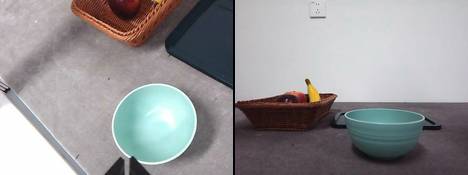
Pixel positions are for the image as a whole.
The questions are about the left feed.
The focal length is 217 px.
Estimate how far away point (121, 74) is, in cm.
42.3
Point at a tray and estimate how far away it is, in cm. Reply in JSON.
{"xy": [230, 42], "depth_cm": 37.3}
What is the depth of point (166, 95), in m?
0.332
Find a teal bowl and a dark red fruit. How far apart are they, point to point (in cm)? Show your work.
Teal bowl: pixel (155, 123), depth: about 35.9 cm
Dark red fruit: pixel (124, 4), depth: about 42.0 cm
Difference in the image plane: about 23.1 cm
Depth difference = 42.0 - 35.9 = 6.1 cm
Distance = sqrt(difference in the image plane^2 + depth difference^2) = sqrt(23.1^2 + 6.1^2) = 23.9 cm
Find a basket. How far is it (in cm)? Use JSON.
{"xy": [112, 21], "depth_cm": 47.5}
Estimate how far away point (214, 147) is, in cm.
32.0
